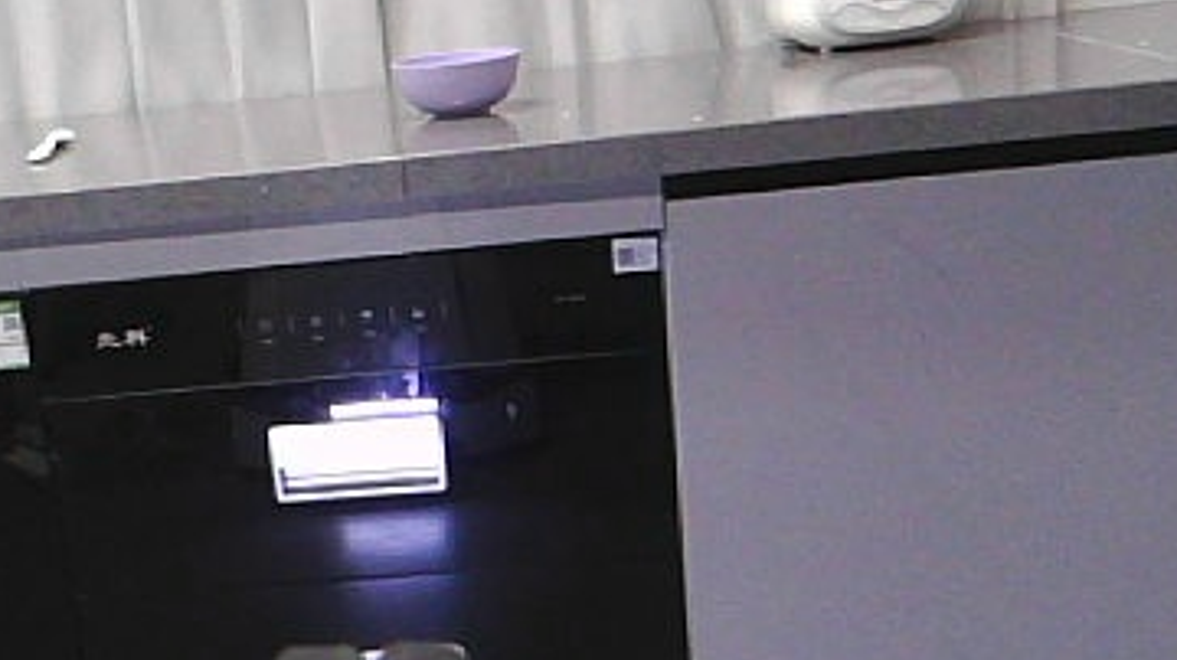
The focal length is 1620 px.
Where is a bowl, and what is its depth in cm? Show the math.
Pixel: (465, 83)
Edge pixels: (401, 87), (515, 78)
Span in pixels = sqrt((515 - 401)^2 + (87 - 78)^2) = 114 px
Real span: about 11.4 cm
Depth = focal length * real span / span in pixels = 1620 * 11.4 / 114 = 162.0 cm
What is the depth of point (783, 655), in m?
1.539
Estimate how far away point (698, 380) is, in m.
1.465
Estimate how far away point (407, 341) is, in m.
1.481
